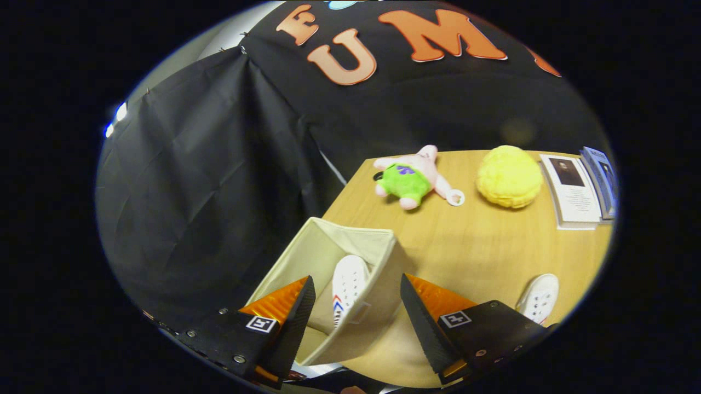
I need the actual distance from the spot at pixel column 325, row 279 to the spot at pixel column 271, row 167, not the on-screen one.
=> Roughly 75 cm.
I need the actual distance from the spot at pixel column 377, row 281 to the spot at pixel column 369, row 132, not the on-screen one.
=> Roughly 83 cm.
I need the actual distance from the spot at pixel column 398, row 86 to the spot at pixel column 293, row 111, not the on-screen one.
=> Roughly 63 cm.
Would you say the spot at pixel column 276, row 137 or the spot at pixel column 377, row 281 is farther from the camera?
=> The spot at pixel column 276, row 137.
